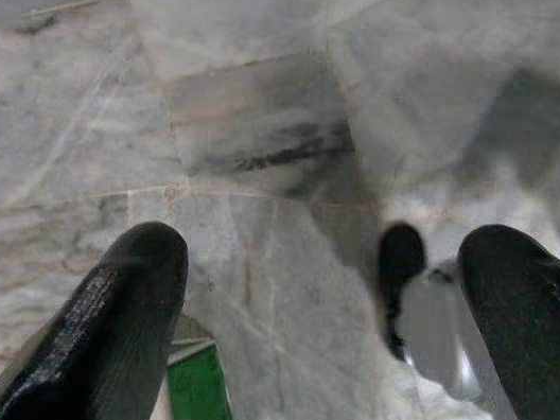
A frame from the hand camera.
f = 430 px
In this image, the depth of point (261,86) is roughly 65.5 cm.
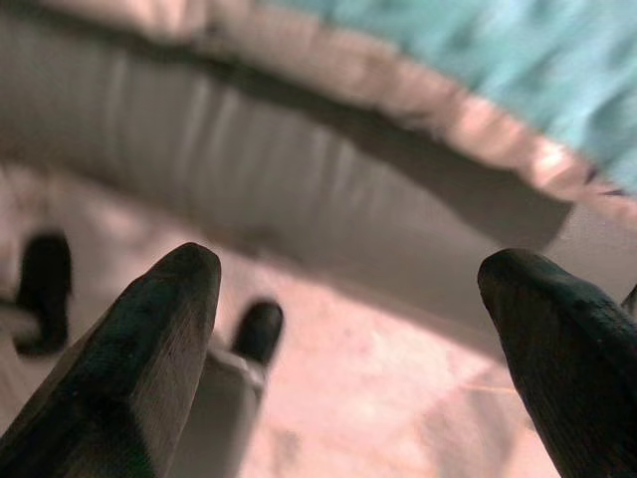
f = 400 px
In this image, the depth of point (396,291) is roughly 26.9 cm.
